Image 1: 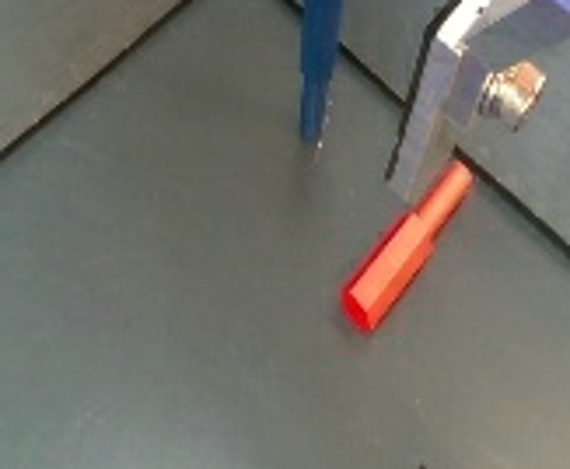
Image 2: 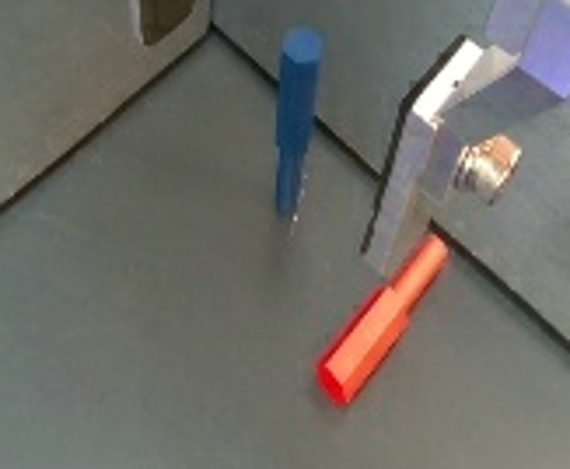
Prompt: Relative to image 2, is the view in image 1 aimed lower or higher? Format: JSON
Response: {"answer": "lower"}

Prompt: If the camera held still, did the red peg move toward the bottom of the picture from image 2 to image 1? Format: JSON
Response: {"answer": "no"}

